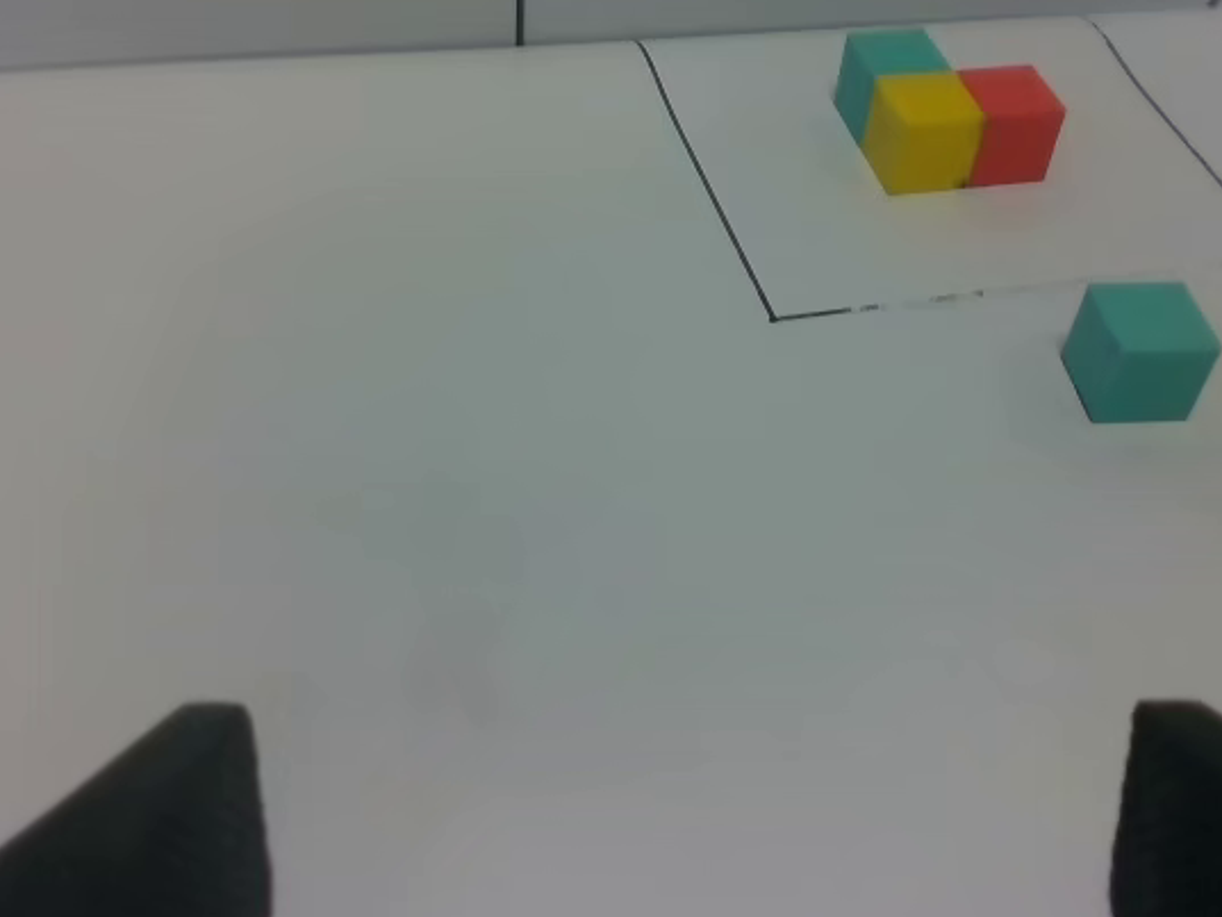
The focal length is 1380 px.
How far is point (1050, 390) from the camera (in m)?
0.533
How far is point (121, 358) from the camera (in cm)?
51.9
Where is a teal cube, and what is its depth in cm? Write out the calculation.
Position in the image: (1138, 349)
Edges: (1061, 352), (1218, 352)
Span in the image = 1218 - 1061 = 157 px
Real span ≈ 5.8 cm
Distance = focal length × real span / span in the image = 1380 × 5.8 / 157 = 51.0 cm
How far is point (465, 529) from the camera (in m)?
0.469
